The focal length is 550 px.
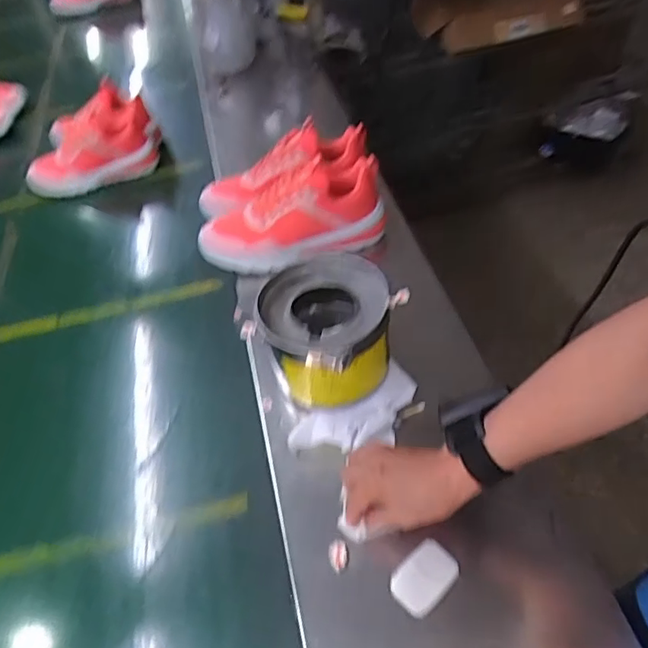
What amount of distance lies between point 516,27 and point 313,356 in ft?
4.268

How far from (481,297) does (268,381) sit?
47.71 inches

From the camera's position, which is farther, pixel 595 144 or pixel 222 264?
pixel 595 144

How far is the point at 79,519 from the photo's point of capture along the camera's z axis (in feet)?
2.254

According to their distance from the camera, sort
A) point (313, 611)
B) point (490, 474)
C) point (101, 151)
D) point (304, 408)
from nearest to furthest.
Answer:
point (490, 474), point (313, 611), point (304, 408), point (101, 151)

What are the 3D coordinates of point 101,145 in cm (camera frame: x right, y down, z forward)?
(-39.6, -31.7, 97.5)

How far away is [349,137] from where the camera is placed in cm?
77.8

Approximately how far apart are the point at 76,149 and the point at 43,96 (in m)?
0.423

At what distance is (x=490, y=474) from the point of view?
43.5 centimetres

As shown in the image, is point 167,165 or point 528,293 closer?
point 167,165

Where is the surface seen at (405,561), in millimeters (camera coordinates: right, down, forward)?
(74, 216, 496)

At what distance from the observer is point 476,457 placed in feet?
1.425

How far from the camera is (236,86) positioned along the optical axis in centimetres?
120.2

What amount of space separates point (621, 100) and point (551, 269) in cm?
60.8

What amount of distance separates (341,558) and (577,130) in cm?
174.2

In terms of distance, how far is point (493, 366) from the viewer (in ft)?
5.584

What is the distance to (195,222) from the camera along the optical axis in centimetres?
104.4

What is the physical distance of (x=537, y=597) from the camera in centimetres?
60.3

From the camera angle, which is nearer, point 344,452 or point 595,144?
point 344,452

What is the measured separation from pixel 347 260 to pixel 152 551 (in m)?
0.373

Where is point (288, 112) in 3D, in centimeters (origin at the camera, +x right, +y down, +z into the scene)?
(-8.0, -47.6, 123.6)

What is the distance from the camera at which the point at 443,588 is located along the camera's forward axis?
48.4cm

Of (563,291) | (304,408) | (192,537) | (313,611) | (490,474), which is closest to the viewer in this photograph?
(490,474)
